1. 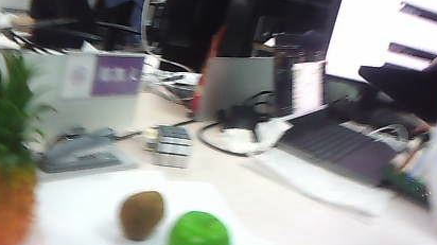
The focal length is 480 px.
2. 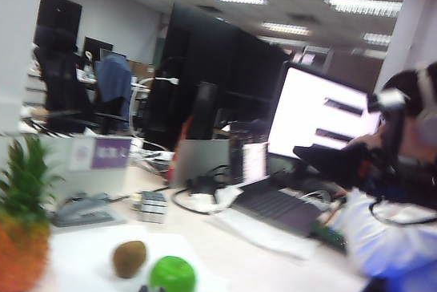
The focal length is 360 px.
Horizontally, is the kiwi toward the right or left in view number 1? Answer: left
